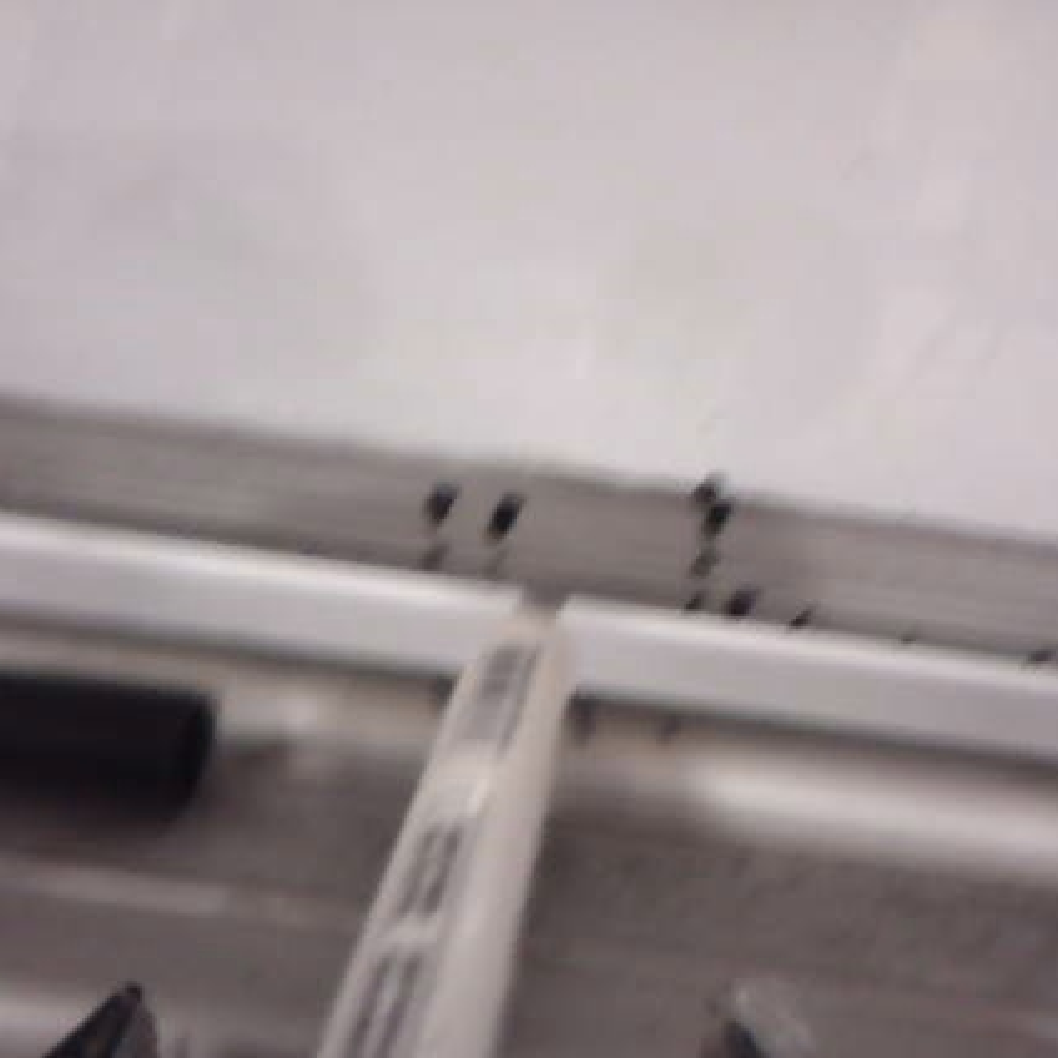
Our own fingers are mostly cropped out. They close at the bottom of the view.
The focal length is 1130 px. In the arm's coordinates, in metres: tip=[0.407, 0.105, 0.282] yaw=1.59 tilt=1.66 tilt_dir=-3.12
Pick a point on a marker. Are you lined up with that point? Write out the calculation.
Marker: at (445, 926)
Spot straight below the gripper: (424, 1036)
Offset right in the image ≈ 0.000 m
Offset up in the image ≈ 0.013 m
Image right, in the arm's axes = (cos(yaw), sin(yaw)) = (cos(1.59), sin(1.59)) = (-0.019, 1.000)
Image up, in the arm's axes = (-sin(yaw), cos(yaw)) = (-1.000, -0.019)
Move = offset right × image right + offset up × image up = 0.000 × (-0.019, 1.000) + 0.013 × (-1.000, -0.019) = (-0.013, 0.000) m
Goal = tip + move = (0.407, 0.105) + (-0.013, 0.000) = (0.394, 0.105) m
Length of the move = √((-0.013)² + 0.000²) = 0.013 m
Lined up (within 0.02 m)? 0.013 < 0.02, so yes
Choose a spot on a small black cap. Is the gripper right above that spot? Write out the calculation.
Small black cap: at (71, 729)
Spot straight below the gripper: (424, 1036)
Offset right in the image ≈ -0.051 m
Offset up in the image ≈ 0.052 m
Image right, in the arm's axes = (cos(yaw), sin(yaw)) = (cos(1.59), sin(1.59)) = (-0.019, 1.000)
Image up, in the arm's axes = (-sin(yaw), cos(yaw)) = (-1.000, -0.019)
Move = offset right × image right + offset up × image up = -0.051 × (-0.019, 1.000) + 0.052 × (-1.000, -0.019) = (-0.051, -0.052) m
Goal = tip + move = (0.407, 0.105) + (-0.051, -0.052) = (0.356, 0.053) m
Length of the move = √((-0.051)² + (-0.052)²) = 0.073 m
Lined up (within 0.02 m)? 0.073 ≥ 0.02, so no
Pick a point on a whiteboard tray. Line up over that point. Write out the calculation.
Whiteboard tray: at (1016, 827)
Spot straight below the gripper: (424, 1036)
Offset right in the image ≈ 0.075 m
Offset up in the image ≈ 0.060 m
Image right, in the arm's axes = (cos(yaw), sin(yaw)) = (cos(1.59), sin(1.59)) = (-0.019, 1.000)
Image up, in the arm's axes = (-sin(yaw), cos(yaw)) = (-1.000, -0.019)
Move = offset right × image right + offset up × image up = 0.075 × (-0.019, 1.000) + 0.060 × (-1.000, -0.019) = (-0.061, 0.074) m
Goal = tip + move = (0.407, 0.105) + (-0.061, 0.074) = (0.346, 0.179) m
Length of the move = √((-0.061)² + 0.074²) = 0.096 m
Already lined up (within 0.02 m)? 0.096 ≥ 0.02, so no
